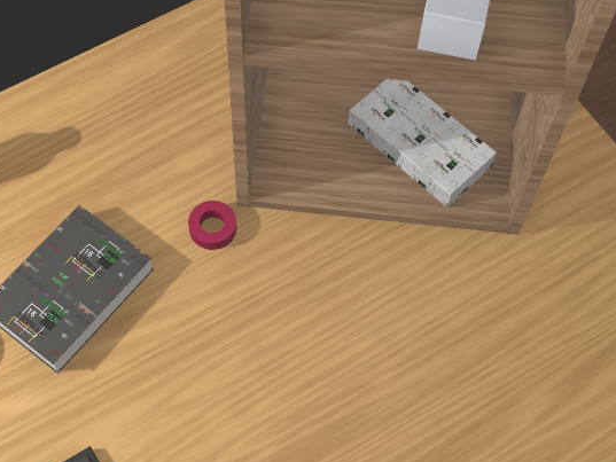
(1) Check which of the cube @ 455,13 and pixel 85,126 is farther from the camera. Format: JSON
Solution: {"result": "pixel 85,126"}
(2) Work out how far the book @ 68,288 is from the camera's viewpoint. In centimeters, please. Format: JSON
Solution: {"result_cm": 134}
(3) What distance separates the book @ 68,288 from the cube @ 455,13? In centimeters, please. Format: JSON
Solution: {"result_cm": 57}
(4) Along the viewing direction, how far away is pixel 279,153? In centimeters, please. Format: JSON
Solution: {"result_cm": 145}
(5) Roughly how far is pixel 112,302 from pixel 123,336 in the actual scene? In centimeters, please. Format: JSON
Solution: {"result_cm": 4}
(6) Tell me how far into the scene pixel 359,186 sits, measured from the camera. In centimeters, please. Format: JSON
Solution: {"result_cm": 143}
